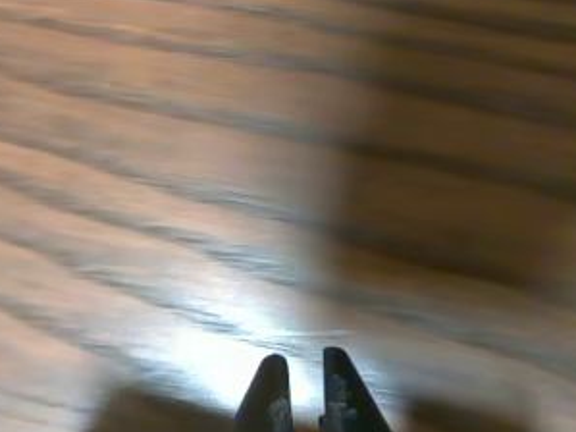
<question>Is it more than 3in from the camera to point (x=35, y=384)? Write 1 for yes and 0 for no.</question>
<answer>1</answer>
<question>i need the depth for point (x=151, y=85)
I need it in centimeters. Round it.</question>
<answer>The depth is 12cm.</answer>
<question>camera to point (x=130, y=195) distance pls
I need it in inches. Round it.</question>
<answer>The depth is 5in.</answer>
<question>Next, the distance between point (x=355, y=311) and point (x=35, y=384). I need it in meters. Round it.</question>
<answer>It's about 0.07m.</answer>
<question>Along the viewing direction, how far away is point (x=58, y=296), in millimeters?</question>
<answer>Its depth is about 130mm.</answer>
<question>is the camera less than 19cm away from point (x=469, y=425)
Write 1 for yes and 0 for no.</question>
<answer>1</answer>
